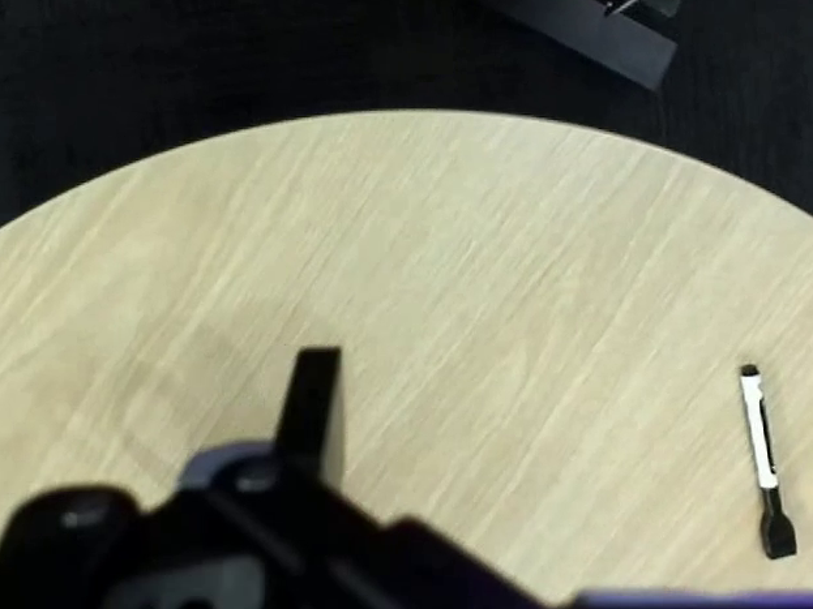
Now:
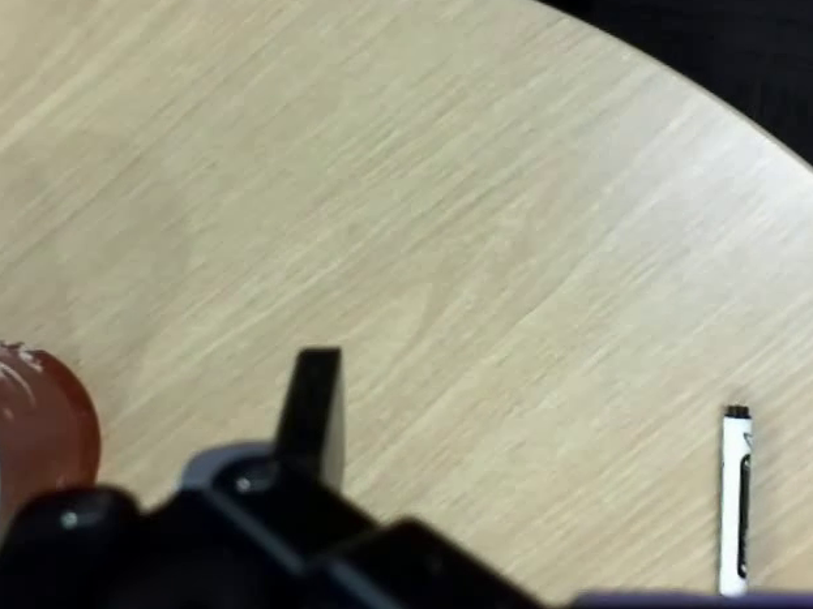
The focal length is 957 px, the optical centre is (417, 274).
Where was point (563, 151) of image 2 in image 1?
[594, 225]
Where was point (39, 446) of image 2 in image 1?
hidden
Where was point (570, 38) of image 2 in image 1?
[582, 142]
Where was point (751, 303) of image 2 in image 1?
[743, 294]
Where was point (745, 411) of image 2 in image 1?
[754, 368]
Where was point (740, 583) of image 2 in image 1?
[771, 479]
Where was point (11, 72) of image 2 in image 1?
[181, 272]
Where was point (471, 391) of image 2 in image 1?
[571, 404]
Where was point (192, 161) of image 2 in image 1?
[334, 301]
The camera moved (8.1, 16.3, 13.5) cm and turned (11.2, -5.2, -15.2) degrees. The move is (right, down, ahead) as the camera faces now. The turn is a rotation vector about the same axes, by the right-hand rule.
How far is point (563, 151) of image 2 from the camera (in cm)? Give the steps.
In image 1: (594, 225)
Lens distortion: small
Corrected for the turn = (594, 225) rotated by (-11.2, 5.2, 15.2) degrees = (670, 474)
Shift in y = 474 − 151 = 323 px
Pixels from centre = 474 − 274 = 200 px
Depth = (focal length × move down − pixels from centre × move ahead) ÷ shift = (957 × 16.3 − 200 × 13.5) ÷ 323 = (15599.1 − 2700) ÷ 323 = 12899.1 ÷ 323 = 39.9 cm
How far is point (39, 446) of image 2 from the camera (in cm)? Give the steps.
In image 1: hidden, so can't triangulate
Estimated depth ≈ 34.9 cm
